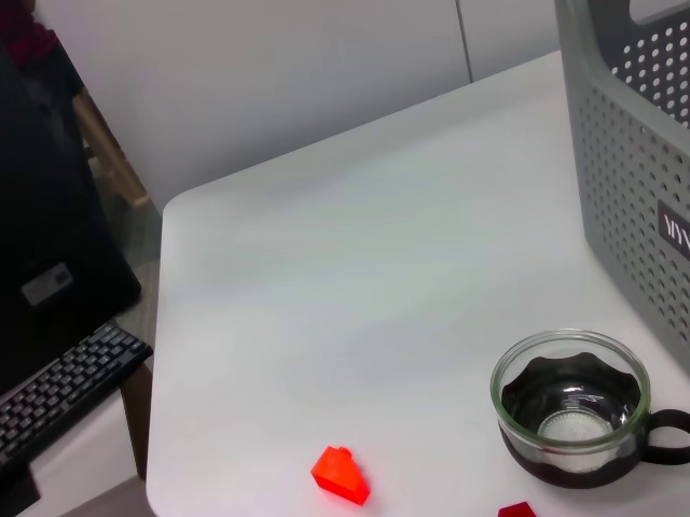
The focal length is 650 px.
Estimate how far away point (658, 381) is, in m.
0.360
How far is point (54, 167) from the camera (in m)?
0.654
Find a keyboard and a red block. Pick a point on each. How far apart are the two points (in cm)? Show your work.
Keyboard: at (66, 390), depth ≈ 79.1 cm
Red block: at (336, 473), depth ≈ 35.8 cm
Difference across the image ≈ 33.7 cm
Depth difference = 79.1 - 35.8 = 43.3 cm
Straight-line distance = √(difference across the image² + depth difference²) = √(33.7² + 43.3²) = 54.9 cm
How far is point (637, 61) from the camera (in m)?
0.426
